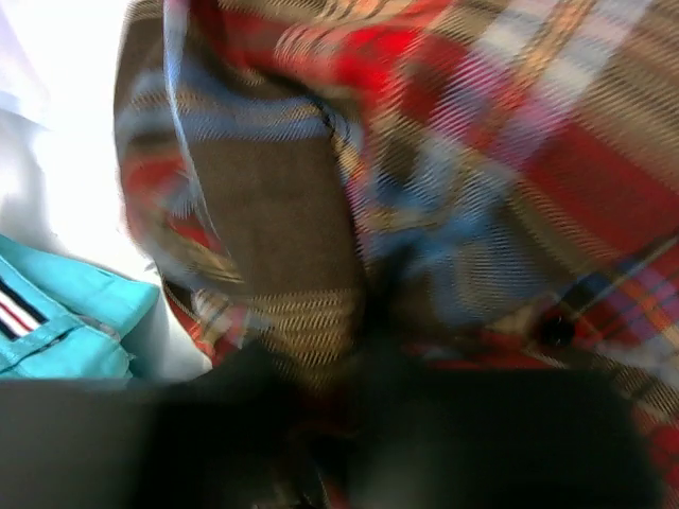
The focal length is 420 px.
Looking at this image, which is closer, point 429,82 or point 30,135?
point 429,82

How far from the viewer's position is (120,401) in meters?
0.03

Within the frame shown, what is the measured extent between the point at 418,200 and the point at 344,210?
1.7 centimetres

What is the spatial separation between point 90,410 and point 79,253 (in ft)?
1.03

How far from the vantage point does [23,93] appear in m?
0.24

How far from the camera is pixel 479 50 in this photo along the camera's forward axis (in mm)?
75

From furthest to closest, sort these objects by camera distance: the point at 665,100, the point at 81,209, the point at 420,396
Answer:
the point at 81,209
the point at 665,100
the point at 420,396

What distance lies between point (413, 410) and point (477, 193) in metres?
0.06

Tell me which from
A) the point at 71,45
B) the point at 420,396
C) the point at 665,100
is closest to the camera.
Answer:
the point at 420,396

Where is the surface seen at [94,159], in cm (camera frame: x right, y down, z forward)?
(-15.7, -5.9, 26.2)

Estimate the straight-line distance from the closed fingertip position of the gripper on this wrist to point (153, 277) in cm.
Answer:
16.6

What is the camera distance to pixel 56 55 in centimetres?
24.0

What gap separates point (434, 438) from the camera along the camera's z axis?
29 millimetres

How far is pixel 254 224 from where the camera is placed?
0.306 ft

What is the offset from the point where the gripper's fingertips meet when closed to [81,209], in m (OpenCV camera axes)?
(-0.177, -0.046, 0.140)

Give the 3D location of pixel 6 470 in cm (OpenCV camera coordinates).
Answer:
(-2.3, 1.5, 2.8)

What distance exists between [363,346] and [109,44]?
249 mm

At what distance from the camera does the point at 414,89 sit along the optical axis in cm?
7.7

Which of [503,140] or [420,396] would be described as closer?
[420,396]

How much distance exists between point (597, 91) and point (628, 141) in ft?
0.04

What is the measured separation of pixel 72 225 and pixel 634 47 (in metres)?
0.33

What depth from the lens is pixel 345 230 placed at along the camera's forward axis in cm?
9.2

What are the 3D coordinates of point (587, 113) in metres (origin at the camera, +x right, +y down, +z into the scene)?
(0.044, -0.024, 0.072)

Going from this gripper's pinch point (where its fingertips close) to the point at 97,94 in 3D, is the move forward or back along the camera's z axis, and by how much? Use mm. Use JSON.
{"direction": "forward", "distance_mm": 100}

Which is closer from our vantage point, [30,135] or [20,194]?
[30,135]

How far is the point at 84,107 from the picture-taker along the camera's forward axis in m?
0.25

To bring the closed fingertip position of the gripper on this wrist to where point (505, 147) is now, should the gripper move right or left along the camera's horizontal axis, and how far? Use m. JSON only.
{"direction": "right", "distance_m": 0.037}
